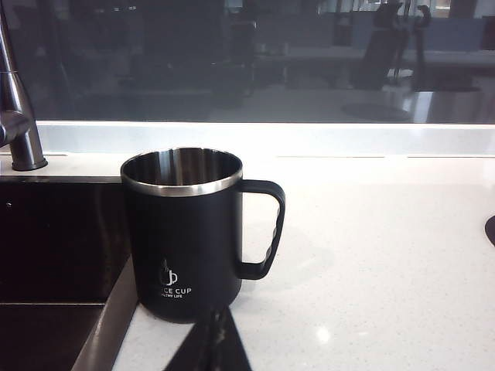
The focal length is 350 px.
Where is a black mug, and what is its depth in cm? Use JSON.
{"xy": [186, 240], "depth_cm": 22.4}
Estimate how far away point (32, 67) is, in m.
0.561
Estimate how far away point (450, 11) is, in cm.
56.2
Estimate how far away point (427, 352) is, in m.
0.237
